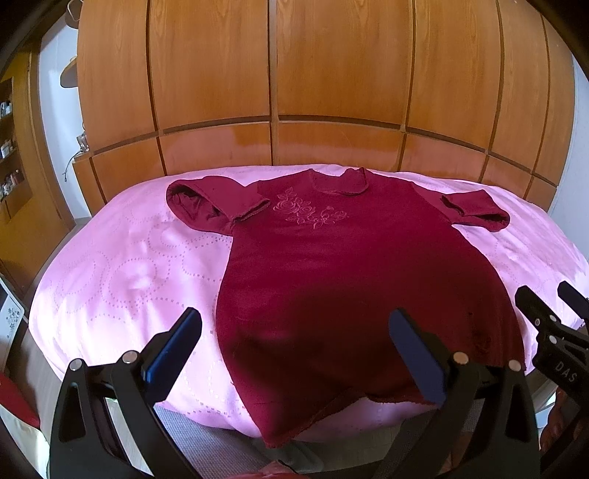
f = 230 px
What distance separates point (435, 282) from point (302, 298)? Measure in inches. around 8.0 in
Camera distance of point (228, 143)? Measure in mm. around 670 mm
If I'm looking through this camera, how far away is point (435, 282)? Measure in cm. around 29.1 cm
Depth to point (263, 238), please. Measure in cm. around 38.0 cm
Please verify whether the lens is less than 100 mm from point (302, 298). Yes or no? no
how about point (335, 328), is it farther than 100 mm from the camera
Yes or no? yes
